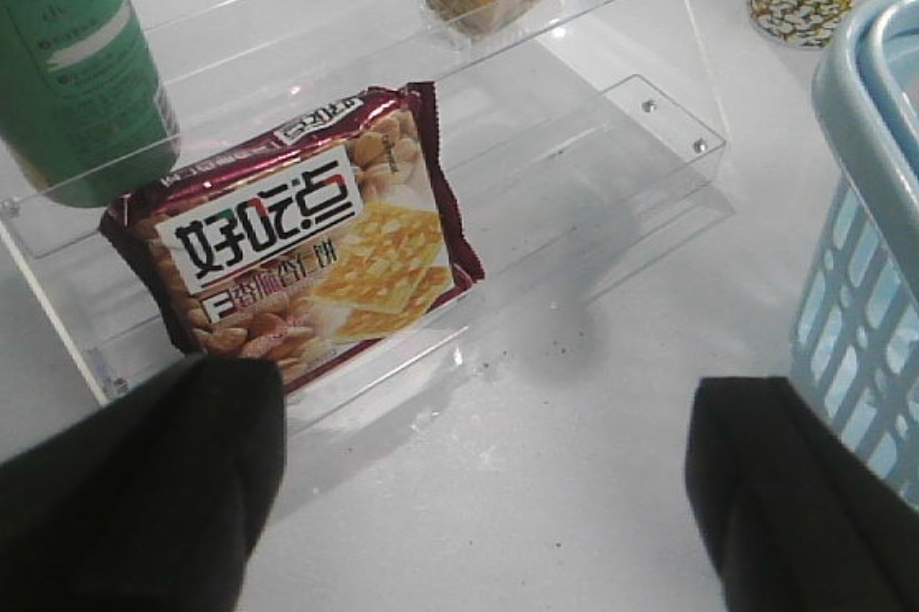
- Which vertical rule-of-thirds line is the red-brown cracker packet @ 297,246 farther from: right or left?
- Right.
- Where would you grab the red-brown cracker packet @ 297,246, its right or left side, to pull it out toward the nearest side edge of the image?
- Left.
